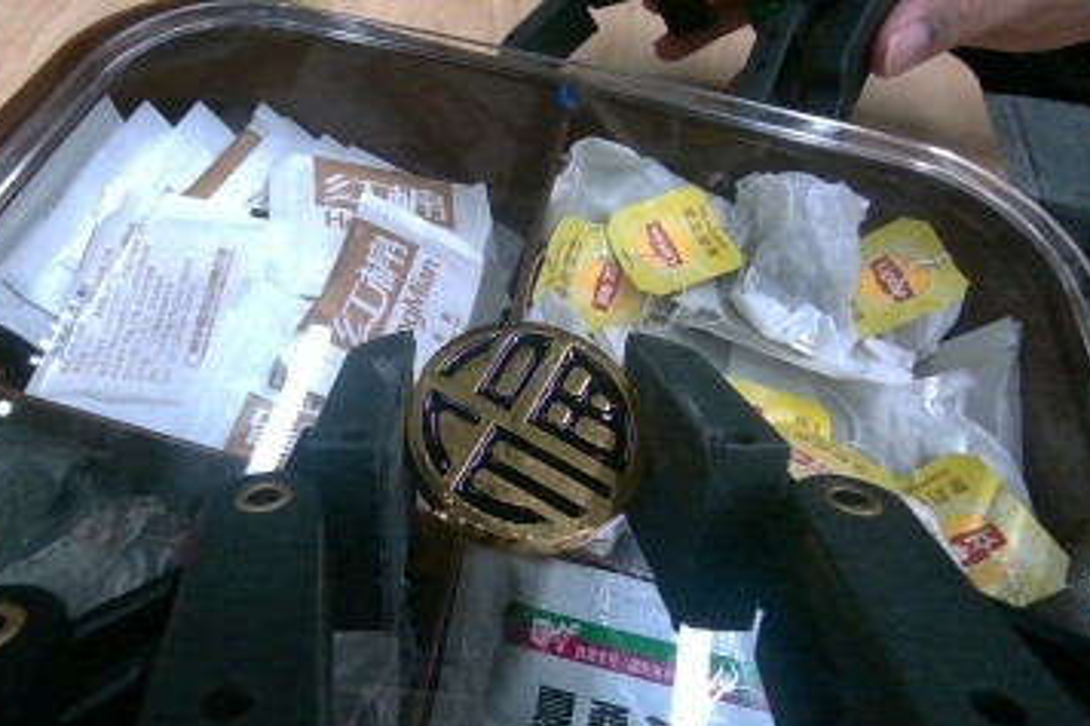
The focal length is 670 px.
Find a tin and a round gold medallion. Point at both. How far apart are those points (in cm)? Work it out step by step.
Tin: at (880, 151), depth ≈ 17.2 cm
Round gold medallion: at (528, 433), depth ≈ 8.8 cm
Gap across the image ≈ 12.0 cm
Depth gap = 17.2 - 8.8 = 8.4 cm
Distance = sqrt(gap across the image^2 + depth gap^2) = sqrt(12.0^2 + 8.4^2) = 14.6 cm
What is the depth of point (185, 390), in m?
0.150
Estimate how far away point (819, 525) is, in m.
0.066
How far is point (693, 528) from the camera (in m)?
0.076
